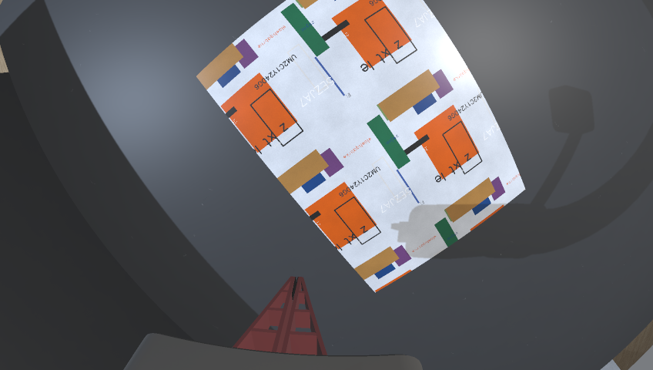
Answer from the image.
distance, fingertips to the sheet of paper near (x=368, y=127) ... 5.8 inches
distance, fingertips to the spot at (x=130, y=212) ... 9.2 inches
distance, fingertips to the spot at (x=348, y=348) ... 9.0 inches
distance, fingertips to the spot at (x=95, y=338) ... 16.1 inches
